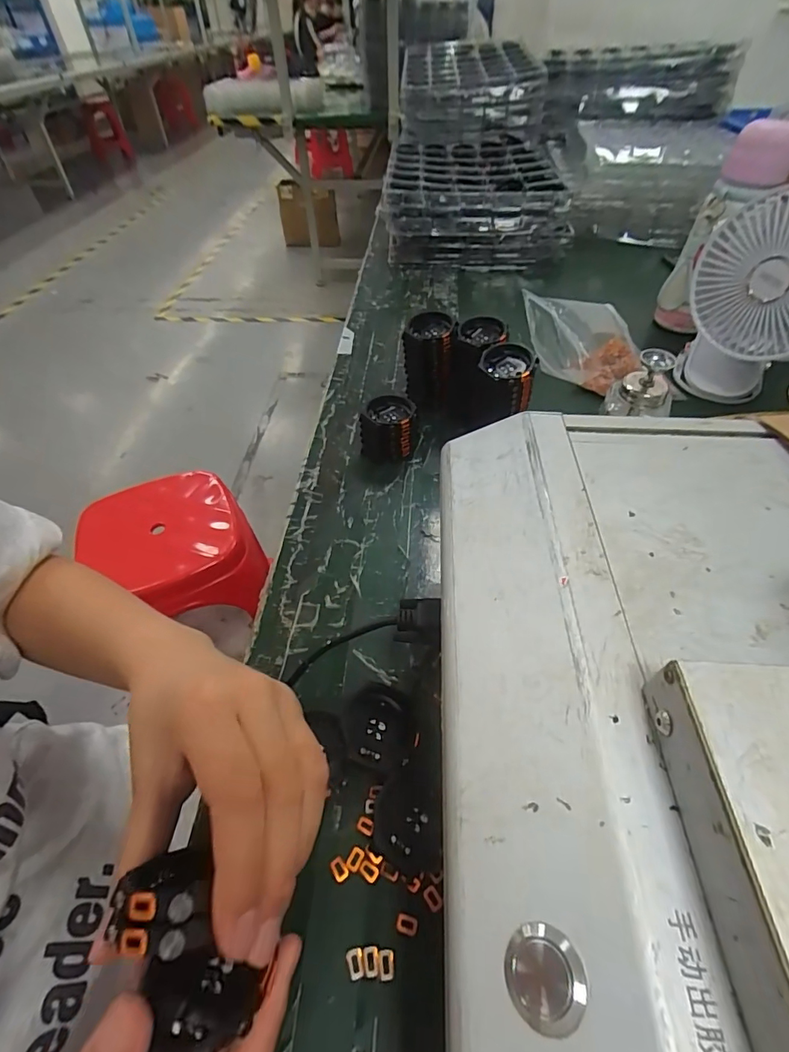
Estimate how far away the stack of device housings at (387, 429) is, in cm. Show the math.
Edge pixels: (387, 394), (387, 463)
Real size ≈ 7.0 cm
Size in the image = 463 - 394 = 69 px
Focal length ≈ 460 px
Depth = focal length * real size / size in the image = 460 * 7.0 / 69 = 46.7 cm
